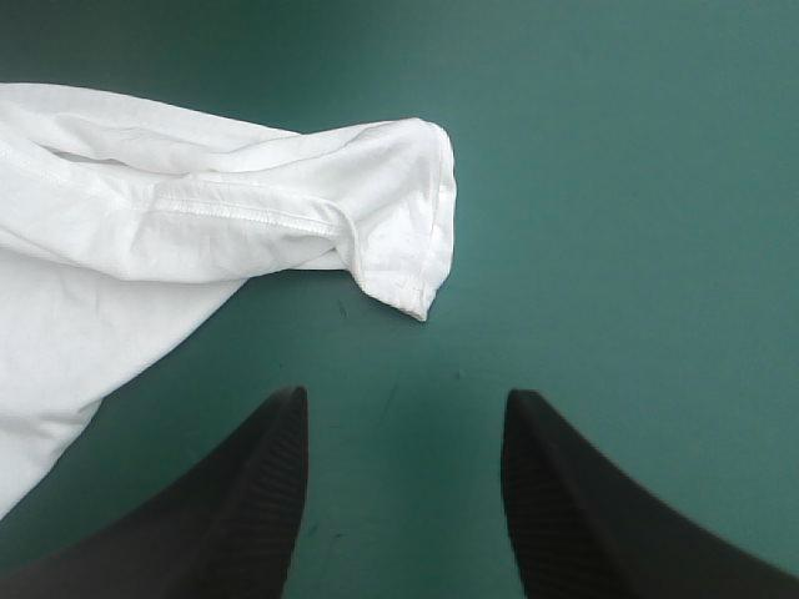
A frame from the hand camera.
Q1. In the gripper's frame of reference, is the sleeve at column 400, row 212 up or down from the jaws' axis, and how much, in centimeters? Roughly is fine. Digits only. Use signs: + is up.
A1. -2

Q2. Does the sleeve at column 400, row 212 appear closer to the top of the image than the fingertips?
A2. yes

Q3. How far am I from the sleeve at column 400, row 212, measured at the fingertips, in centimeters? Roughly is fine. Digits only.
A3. 24

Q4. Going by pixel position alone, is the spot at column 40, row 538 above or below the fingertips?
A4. below

